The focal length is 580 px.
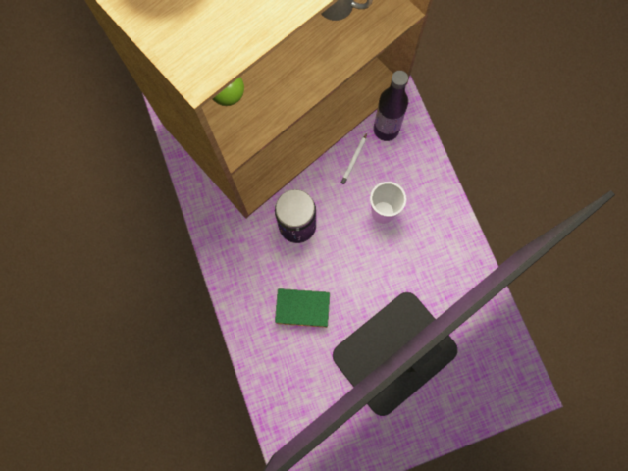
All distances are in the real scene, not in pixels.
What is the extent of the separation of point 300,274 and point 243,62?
1.870 ft

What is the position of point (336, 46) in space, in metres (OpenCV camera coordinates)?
(0.040, -0.345, 1.059)

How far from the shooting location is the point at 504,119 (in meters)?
2.22

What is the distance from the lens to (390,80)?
1331 mm

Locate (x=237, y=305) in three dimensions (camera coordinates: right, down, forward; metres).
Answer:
(-0.160, 0.148, 1.221)

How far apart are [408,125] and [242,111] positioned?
44.5 cm

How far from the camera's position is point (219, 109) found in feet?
3.39

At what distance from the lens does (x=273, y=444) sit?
1154mm

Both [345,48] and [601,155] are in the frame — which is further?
[601,155]

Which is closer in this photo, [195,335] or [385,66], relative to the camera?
[385,66]

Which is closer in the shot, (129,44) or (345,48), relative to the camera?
(129,44)

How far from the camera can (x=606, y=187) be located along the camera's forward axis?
2.15 meters

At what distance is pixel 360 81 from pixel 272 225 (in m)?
0.39

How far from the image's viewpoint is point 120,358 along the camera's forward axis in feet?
6.62

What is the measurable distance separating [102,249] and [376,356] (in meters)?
1.30

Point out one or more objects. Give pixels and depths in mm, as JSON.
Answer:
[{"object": "bottle", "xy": [392, 108], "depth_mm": 1159}, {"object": "monitor", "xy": [397, 332], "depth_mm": 1194}]

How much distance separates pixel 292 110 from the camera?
1030 millimetres

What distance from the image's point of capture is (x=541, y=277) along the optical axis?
6.791 feet
